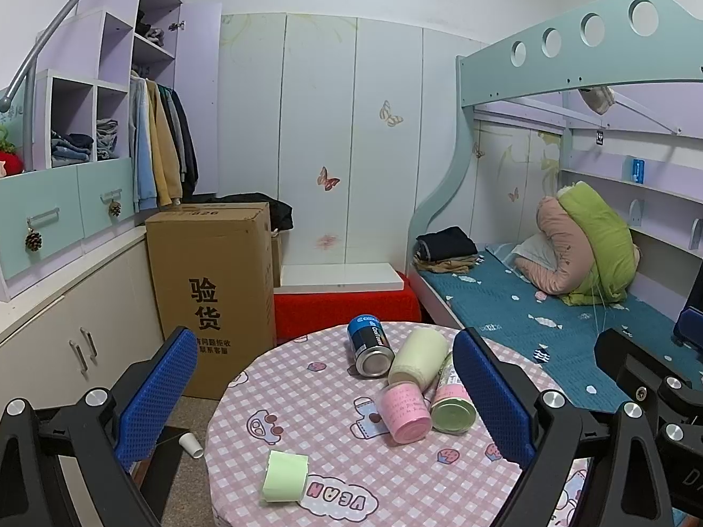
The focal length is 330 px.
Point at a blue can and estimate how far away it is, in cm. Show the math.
Pixel: (373, 355)
Opposite edges: (354, 352), (386, 338)
Apparent size = √((386 - 354)² + (352 - 338)²) = 35 px
Actual size ≈ 5.6 cm
Depth = focal length · actual size / apparent size = 330 · 5.6 / 35 = 52.8 cm
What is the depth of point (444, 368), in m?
0.449
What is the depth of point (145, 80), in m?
1.111
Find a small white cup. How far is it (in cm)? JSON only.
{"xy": [187, 441], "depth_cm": 97.5}
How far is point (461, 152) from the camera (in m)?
1.752
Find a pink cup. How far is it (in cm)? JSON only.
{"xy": [400, 403], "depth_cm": 37.4}
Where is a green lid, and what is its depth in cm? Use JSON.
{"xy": [453, 415], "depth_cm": 36.0}
